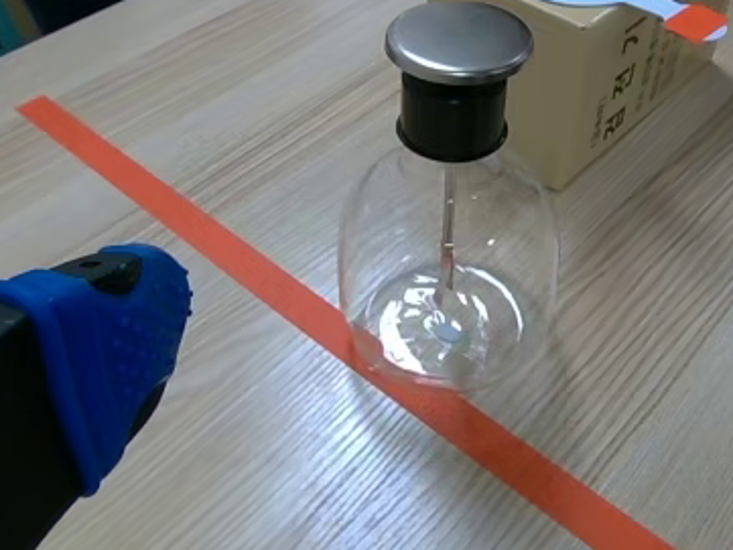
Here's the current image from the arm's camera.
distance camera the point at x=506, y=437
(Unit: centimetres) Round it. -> About 33 centimeters
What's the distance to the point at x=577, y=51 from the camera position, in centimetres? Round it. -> About 36 centimeters
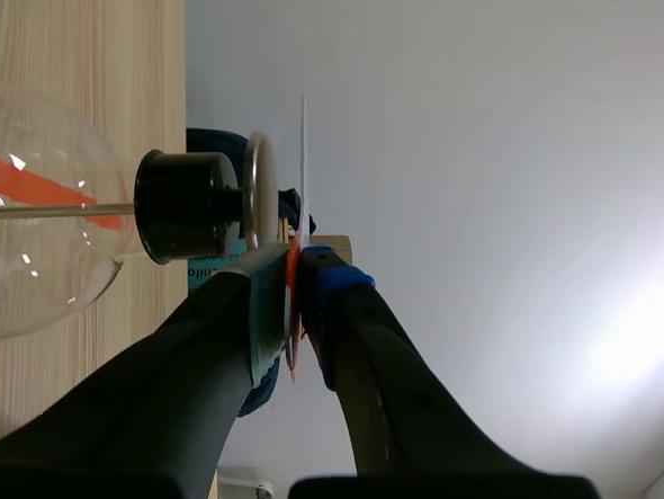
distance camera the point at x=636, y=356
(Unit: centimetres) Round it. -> About 145 centimeters
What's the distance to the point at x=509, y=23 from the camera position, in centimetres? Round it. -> About 87 centimeters
